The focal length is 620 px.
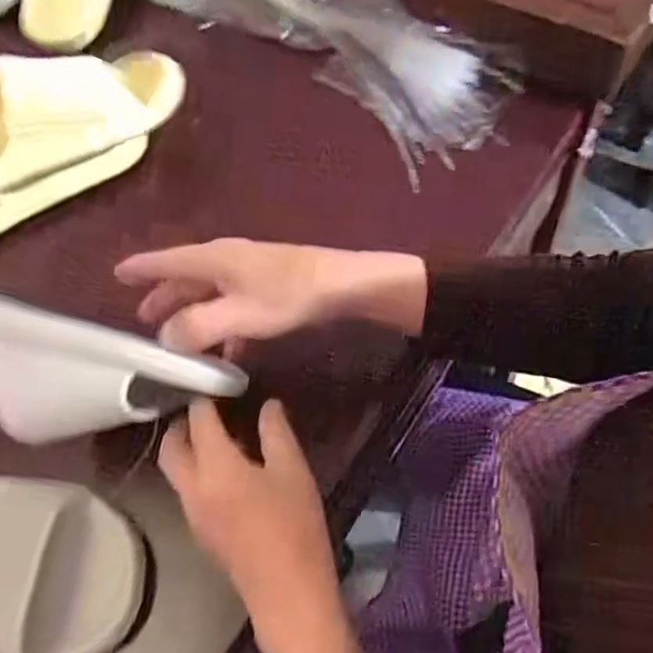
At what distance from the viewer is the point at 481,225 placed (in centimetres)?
65.0

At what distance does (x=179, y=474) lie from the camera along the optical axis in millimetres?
362

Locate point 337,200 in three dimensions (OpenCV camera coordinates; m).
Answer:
(0.016, -0.130, 0.644)

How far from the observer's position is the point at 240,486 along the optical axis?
0.343 metres

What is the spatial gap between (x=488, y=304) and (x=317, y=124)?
0.244 m

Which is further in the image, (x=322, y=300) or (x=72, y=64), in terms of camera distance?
(x=72, y=64)

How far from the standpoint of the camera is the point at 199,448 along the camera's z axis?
36.5cm

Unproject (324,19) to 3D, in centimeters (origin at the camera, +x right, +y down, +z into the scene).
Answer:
(0.3, -31.0, 63.6)

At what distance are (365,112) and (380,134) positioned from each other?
25mm

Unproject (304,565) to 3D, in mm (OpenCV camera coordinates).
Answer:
(-9, 124, 319)

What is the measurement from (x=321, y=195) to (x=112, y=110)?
20.2 centimetres

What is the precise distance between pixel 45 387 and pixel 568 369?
45.7 centimetres

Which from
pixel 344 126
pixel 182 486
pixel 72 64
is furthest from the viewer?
pixel 344 126

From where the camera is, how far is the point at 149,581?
413mm

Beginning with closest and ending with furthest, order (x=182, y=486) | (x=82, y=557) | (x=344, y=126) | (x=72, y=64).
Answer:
(x=182, y=486), (x=82, y=557), (x=72, y=64), (x=344, y=126)

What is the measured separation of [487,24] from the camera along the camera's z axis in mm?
570

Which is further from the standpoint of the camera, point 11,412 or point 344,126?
point 344,126

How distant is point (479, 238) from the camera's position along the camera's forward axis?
25.94 inches

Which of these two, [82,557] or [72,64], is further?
[72,64]

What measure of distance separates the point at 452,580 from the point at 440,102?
1.494 ft

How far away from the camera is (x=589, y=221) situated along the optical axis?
4.851 ft

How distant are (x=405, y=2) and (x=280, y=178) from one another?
0.674 feet

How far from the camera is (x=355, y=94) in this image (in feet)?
1.999
